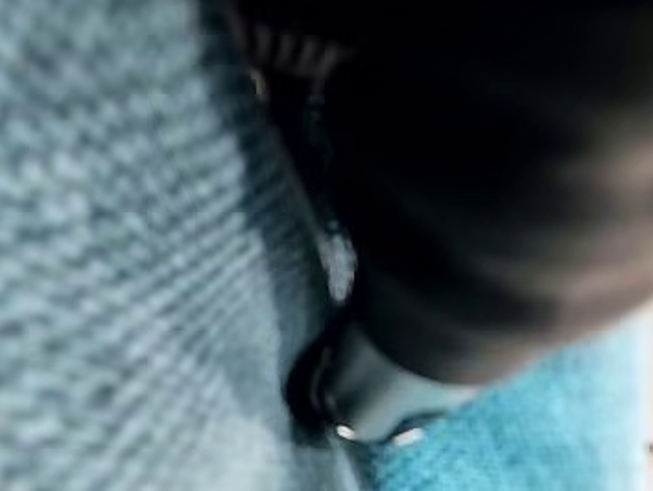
<question>Distance from camera to the surface at (x=179, y=301): does it exceed 1.8 in?</question>
<answer>yes</answer>
<question>How far off is the surface at (x=159, y=141) from the surface at (x=554, y=312) in inches? A rough figure will do. Reply in plain English.</question>
<answer>The segment joining the surface at (x=554, y=312) and the surface at (x=159, y=141) has a length of 2 in.</answer>
<question>So how far away from us is the surface at (x=554, y=312) in this picture in inches? A rough figure will do. Reply in plain English.</question>
<answer>The camera depth at the surface at (x=554, y=312) is 3 in.</answer>
<question>Depth to the surface at (x=233, y=104), please. Give it in inches. A rough figure will do. Reply in plain English.</question>
<answer>From the lens, the surface at (x=233, y=104) is about 3 in away.</answer>
<question>Measure how far the surface at (x=179, y=301) and the surface at (x=233, y=104) are from each other. Give it in inches. A rough figure will do. Reply in plain English.</question>
<answer>Taking depth into account, the surface at (x=179, y=301) and the surface at (x=233, y=104) are 1 in apart.</answer>
<question>Looking at this photo, what's the depth of the surface at (x=480, y=263) in inches? A rough figure will do. Reply in plain English.</question>
<answer>From the viewpoint of this photo, the surface at (x=480, y=263) is 3 in away.</answer>
<question>Taking 1.3 in as the threshold, is the surface at (x=200, y=370) beyond it from the camera?</question>
<answer>yes</answer>
<question>Compute the depth of the surface at (x=104, y=263) in camera coordinates. Give it in inches. A rough figure will do. Reply in plain English.</question>
<answer>In this image, the depth of the surface at (x=104, y=263) is roughly 2 in.</answer>
